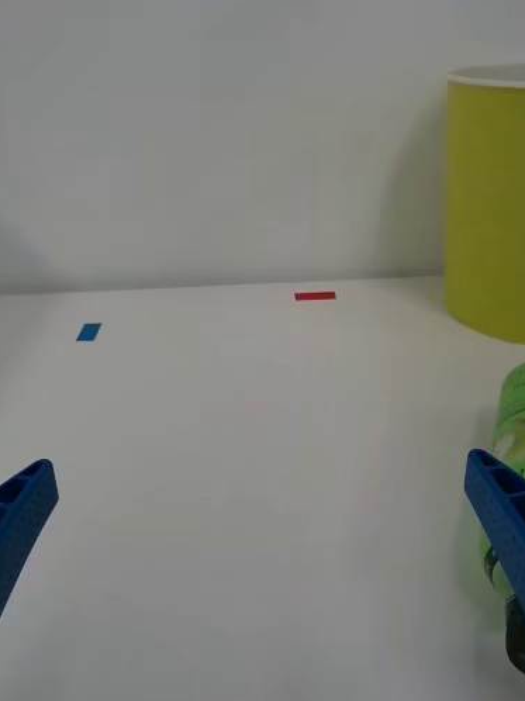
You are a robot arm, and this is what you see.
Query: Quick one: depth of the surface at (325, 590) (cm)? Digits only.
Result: 32
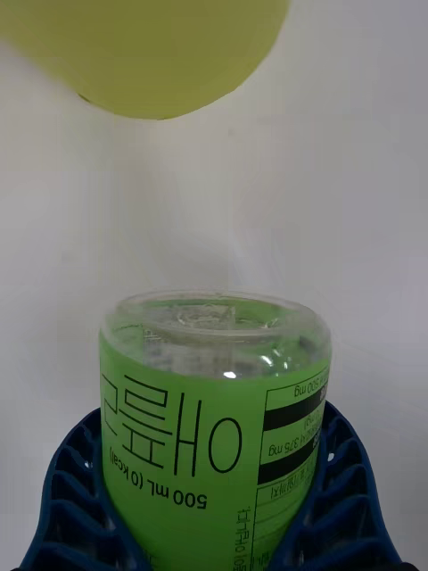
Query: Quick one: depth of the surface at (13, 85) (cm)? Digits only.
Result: 23
